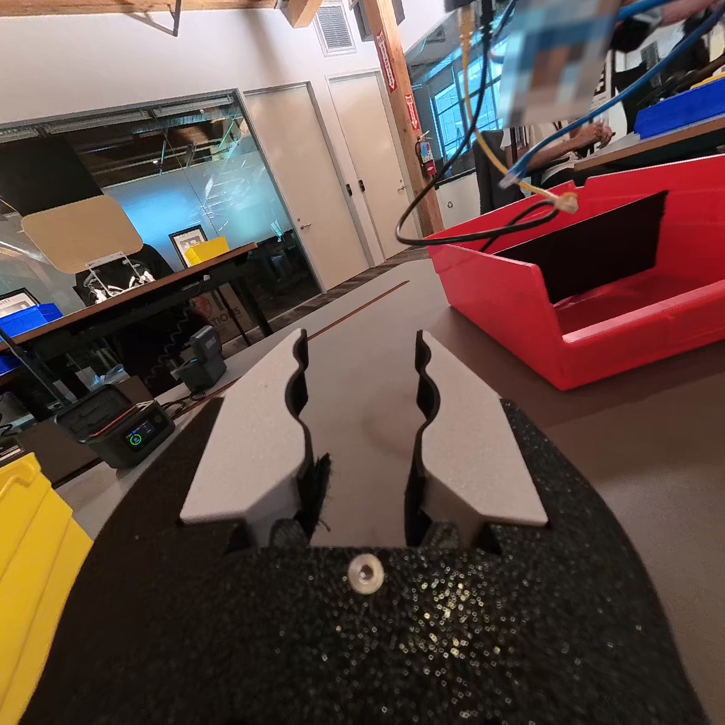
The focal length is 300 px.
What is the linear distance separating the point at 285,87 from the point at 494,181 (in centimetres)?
332.6

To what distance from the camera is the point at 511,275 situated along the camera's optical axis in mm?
215

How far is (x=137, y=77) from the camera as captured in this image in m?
2.888

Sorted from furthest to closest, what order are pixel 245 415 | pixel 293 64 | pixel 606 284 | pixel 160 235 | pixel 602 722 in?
1. pixel 293 64
2. pixel 160 235
3. pixel 606 284
4. pixel 245 415
5. pixel 602 722

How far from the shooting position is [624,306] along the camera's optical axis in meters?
0.290

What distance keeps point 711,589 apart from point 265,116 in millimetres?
4774

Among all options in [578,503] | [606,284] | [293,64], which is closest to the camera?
[578,503]

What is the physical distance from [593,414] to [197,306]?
404.1 cm

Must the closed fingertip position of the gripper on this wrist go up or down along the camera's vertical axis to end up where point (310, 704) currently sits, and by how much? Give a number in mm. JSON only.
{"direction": "down", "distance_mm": 58}

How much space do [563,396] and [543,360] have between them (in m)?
0.029

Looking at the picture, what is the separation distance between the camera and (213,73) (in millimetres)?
3213

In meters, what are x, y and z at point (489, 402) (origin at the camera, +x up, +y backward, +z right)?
(-0.012, -0.091, 0.038)

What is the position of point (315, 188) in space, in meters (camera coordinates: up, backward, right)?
(2.331, -4.087, -0.632)

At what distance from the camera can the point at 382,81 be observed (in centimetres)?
437.2

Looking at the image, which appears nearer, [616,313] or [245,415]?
[245,415]

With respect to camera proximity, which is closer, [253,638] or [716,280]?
[253,638]

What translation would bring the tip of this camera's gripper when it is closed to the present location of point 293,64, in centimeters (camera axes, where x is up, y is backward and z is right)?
(354.1, -348.1, -82.3)

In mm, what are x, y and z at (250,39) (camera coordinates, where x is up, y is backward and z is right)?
(3548, -3345, -1227)

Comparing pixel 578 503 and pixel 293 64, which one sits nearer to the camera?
pixel 578 503

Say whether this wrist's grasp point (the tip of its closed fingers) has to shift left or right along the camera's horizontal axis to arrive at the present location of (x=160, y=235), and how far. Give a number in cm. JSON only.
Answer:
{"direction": "left", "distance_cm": 215.5}

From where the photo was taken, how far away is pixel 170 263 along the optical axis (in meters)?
3.301

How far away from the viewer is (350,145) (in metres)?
4.239

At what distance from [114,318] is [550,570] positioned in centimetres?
178.7

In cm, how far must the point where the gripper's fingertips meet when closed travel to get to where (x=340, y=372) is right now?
24.6

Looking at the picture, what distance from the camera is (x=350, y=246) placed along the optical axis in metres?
4.537

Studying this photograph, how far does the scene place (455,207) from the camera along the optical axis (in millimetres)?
4284

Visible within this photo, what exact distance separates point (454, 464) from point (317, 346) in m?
0.457
